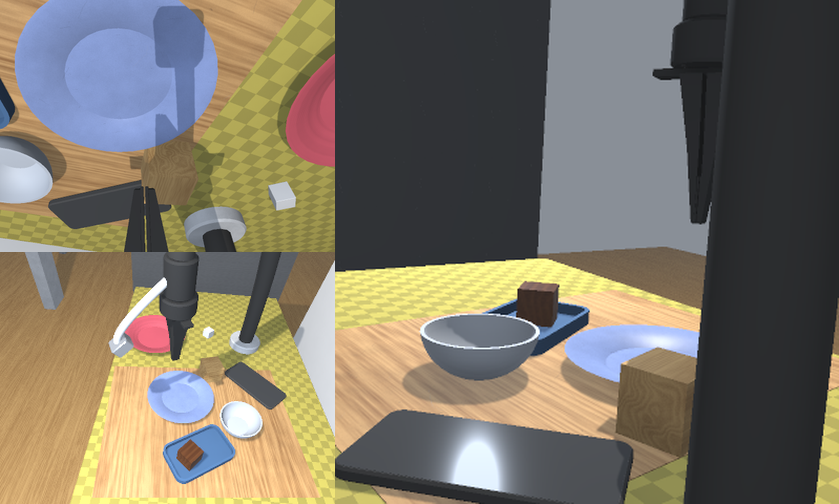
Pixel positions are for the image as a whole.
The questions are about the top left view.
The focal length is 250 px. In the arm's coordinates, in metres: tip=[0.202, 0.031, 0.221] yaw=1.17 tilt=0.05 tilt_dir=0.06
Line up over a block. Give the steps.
Block: at (169, 172)
Going straight down, the gripper lands at: (137, 61)
Gap right in the picture ≈ 0.027 m
Gap up in the picture ≈ -0.099 m
Picture right, in the arm's axes = (cos(yaw), sin(yaw)) = (cos(1.17), sin(1.17)) = (0.390, 0.921)
Picture up, in the arm's axes = (-sin(yaw), cos(yaw)) = (-0.921, 0.390)
Move = gap right × picture right + gap up × picture up = 0.027 × (0.390, 0.921) + (-0.099) × (-0.921, 0.390) = (0.102, -0.014) m
Goal = tip + move = (0.202, 0.031) + (0.102, -0.014) = (0.304, 0.017) m
Length of the move = √(0.102² + (-0.014)²) = 0.103 m
Lined up before the move (within 0.02 m)? 0.103 ≥ 0.02, so no
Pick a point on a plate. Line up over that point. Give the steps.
Plate: at (116, 66)
Going straight down, the gripper lands at: (137, 61)
Gap right in the picture ≈ -0.017 m
Gap up in the picture ≈ -0.004 m
Picture right, in the arm's axes = (cos(yaw), sin(yaw)) = (cos(1.17), sin(1.17)) = (0.390, 0.921)
Picture up, in the arm's axes = (-sin(yaw), cos(yaw)) = (-0.921, 0.390)
Move = gap right × picture right + gap up × picture up = -0.017 × (0.390, 0.921) + (-0.004) × (-0.921, 0.390) = (-0.003, -0.017) m
Goal = tip + move = (0.202, 0.031) + (-0.003, -0.017) = (0.199, 0.014) m
Length of the move = √((-0.003)² + (-0.017)²) = 0.017 m
Lined up before the move (within 0.02 m)? 0.017 < 0.02, so yes
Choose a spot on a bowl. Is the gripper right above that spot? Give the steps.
Bowl: at (4, 170)
Going straight down, the gripper lands at: (137, 61)
Gap right in the picture ≈ -0.153 m
Gap up in the picture ≈ -0.129 m
Picture right, in the arm's axes = (cos(yaw), sin(yaw)) = (cos(1.17), sin(1.17)) = (0.390, 0.921)
Picture up, in the arm's axes = (-sin(yaw), cos(yaw)) = (-0.921, 0.390)
Move = gap right × picture right + gap up × picture up = -0.153 × (0.390, 0.921) + (-0.129) × (-0.921, 0.390) = (0.059, -0.191) m
Goal = tip + move = (0.202, 0.031) + (0.059, -0.191) = (0.261, -0.160) m
Length of the move = √(0.059² + (-0.191)²) = 0.200 m
Lined up (within 0.02 m)? 0.200 ≥ 0.02, so no
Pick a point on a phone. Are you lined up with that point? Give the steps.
Phone: at (97, 206)
Going straight down, the gripper lands at: (137, 61)
Gap right in the picture ≈ -0.060 m
Gap up in the picture ≈ -0.213 m
Picture right, in the arm's axes = (cos(yaw), sin(yaw)) = (cos(1.17), sin(1.17)) = (0.390, 0.921)
Picture up, in the arm's axes = (-sin(yaw), cos(yaw)) = (-0.921, 0.390)
Move = gap right × picture right + gap up × picture up = -0.060 × (0.390, 0.921) + (-0.213) × (-0.921, 0.390) = (0.173, -0.138) m
Goal = tip + move = (0.202, 0.031) + (0.173, -0.138) = (0.375, -0.107) m
Length of the move = √(0.173² + (-0.138)²) = 0.221 m
Lined up (within 0.02 m)? 0.221 ≥ 0.02, so no
